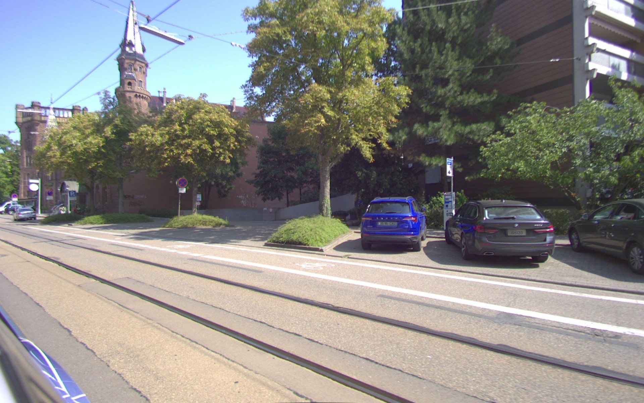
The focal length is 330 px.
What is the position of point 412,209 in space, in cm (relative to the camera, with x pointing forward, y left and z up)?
(971, -277, -24)

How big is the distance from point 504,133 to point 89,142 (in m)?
29.7

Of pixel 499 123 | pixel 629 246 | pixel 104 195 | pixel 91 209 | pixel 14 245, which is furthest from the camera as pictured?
pixel 104 195

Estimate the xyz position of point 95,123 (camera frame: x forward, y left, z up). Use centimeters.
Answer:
(2919, 1933, 651)

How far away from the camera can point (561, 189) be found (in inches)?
627

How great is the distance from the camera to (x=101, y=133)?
28.4 meters

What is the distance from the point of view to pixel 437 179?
76.9 feet

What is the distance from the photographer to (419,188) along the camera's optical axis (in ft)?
60.5

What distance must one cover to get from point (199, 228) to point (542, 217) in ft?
60.3

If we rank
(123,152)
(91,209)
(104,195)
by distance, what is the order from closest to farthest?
(123,152) → (91,209) → (104,195)

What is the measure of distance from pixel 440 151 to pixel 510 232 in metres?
10.8

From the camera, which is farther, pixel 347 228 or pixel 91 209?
pixel 91 209

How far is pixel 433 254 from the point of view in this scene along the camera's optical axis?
9.19 m

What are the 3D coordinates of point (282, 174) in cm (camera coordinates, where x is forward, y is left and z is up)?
(3355, 346, 254)

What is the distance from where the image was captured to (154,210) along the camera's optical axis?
36.8 meters

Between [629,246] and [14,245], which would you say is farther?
[14,245]

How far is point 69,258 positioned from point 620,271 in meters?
13.6

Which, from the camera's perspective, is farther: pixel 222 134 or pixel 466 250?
pixel 222 134

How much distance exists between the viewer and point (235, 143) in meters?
21.6

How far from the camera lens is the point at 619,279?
617 centimetres

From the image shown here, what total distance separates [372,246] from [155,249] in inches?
292

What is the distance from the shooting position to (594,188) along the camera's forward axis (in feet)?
48.5

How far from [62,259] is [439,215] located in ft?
47.3
